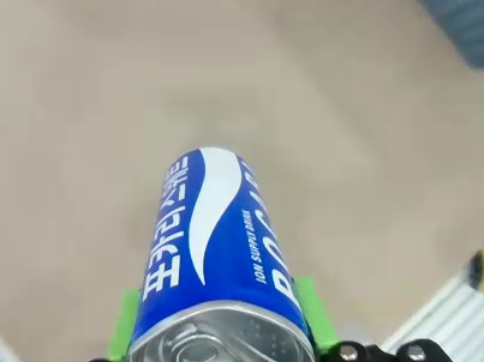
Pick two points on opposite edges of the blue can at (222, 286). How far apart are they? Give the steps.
Actual size ≈ 4.5 cm
Edge pixels: (140, 306), (287, 271)
Size in the image = sqrt((287 - 140)^2 + (306 - 271)^2) = 151 px
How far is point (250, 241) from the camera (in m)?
0.135
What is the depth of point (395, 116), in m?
0.383
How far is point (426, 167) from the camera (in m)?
0.385
